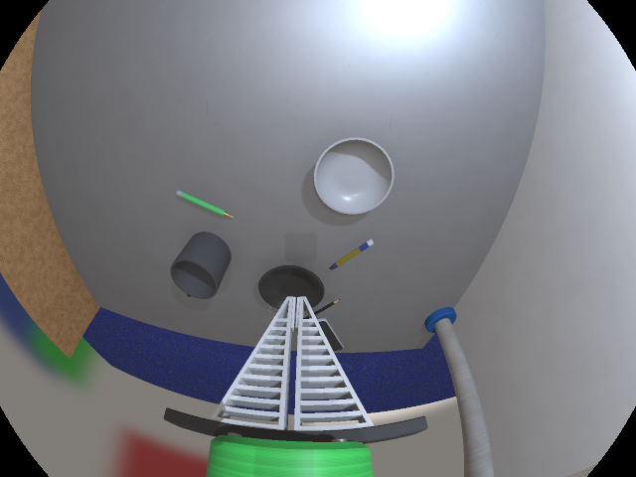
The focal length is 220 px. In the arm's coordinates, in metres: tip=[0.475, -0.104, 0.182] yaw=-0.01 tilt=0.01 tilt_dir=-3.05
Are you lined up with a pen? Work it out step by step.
Pen: at (203, 204)
Going straight down, the gripper lands at: (307, 176)
Gap right in the image: about -0.166 m
Gap up in the image: about -0.034 m
Image right, in the arm's axes = (cos(yaw), sin(yaw)) = (cos(-0.01), sin(-0.01)) = (1.000, -0.010)
Image up, in the arm's axes = (-sin(yaw), cos(yaw)) = (0.010, 1.000)
Move = gap right * image right + gap up * image up = -0.166 * (1.000, -0.010) + (-0.034) * (0.010, 1.000) = (-0.166, -0.032) m
Target = tip + move = (0.475, -0.104) + (-0.166, -0.032) = (0.309, -0.136) m
Distance to move = sqrt((-0.166)^2 + (-0.032)^2) = 0.169 m
Lined up (within 0.02 m)? 0.169 >= 0.02, so no
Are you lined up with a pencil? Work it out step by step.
Pencil: at (352, 254)
Going straight down, the gripper lands at: (307, 176)
Gap right in the image: about 0.073 m
Gap up in the image: about -0.133 m
Image right, in the arm's axes = (cos(yaw), sin(yaw)) = (cos(-0.01), sin(-0.01)) = (1.000, -0.010)
Image up, in the arm's axes = (-sin(yaw), cos(yaw)) = (0.010, 1.000)
Move = gap right * image right + gap up * image up = 0.073 * (1.000, -0.010) + (-0.133) * (0.010, 1.000) = (0.072, -0.134) m
Target = tip + move = (0.475, -0.104) + (0.072, -0.134) = (0.547, -0.238) m
Distance to move = sqrt(0.072^2 + (-0.134)^2) = 0.152 m
Lined up (within 0.02 m)? 0.152 >= 0.02, so no
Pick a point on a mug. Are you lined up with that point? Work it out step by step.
Mug: at (207, 256)
Going straight down, the gripper lands at: (307, 176)
Gap right in the image: about -0.156 m
Gap up in the image: about -0.102 m
Image right, in the arm's axes = (cos(yaw), sin(yaw)) = (cos(-0.01), sin(-0.01)) = (1.000, -0.010)
Image up, in the arm's axes = (-sin(yaw), cos(yaw)) = (0.010, 1.000)
Move = gap right * image right + gap up * image up = -0.156 * (1.000, -0.010) + (-0.102) * (0.010, 1.000) = (-0.157, -0.100) m
Target = tip + move = (0.475, -0.104) + (-0.157, -0.100) = (0.318, -0.204) m
Distance to move = sqrt((-0.157)^2 + (-0.100)^2) = 0.186 m
Lined up (within 0.02 m)? 0.186 >= 0.02, so no
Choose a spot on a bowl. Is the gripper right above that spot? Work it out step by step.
Bowl: at (354, 175)
Going straight down, the gripper lands at: (307, 176)
Gap right in the image: about 0.066 m
Gap up in the image: about 0.004 m
Image right, in the arm's axes = (cos(yaw), sin(yaw)) = (cos(-0.01), sin(-0.01)) = (1.000, -0.010)
Image up, in the arm's axes = (-sin(yaw), cos(yaw)) = (0.010, 1.000)
Move = gap right * image right + gap up * image up = 0.066 * (1.000, -0.010) + 0.004 * (0.010, 1.000) = (0.066, 0.003) m
Target = tip + move = (0.475, -0.104) + (0.066, 0.003) = (0.541, -0.101) m
Distance to move = sqrt(0.066^2 + 0.003^2) = 0.066 m
Lined up (within 0.02 m)? 0.066 >= 0.02, so no
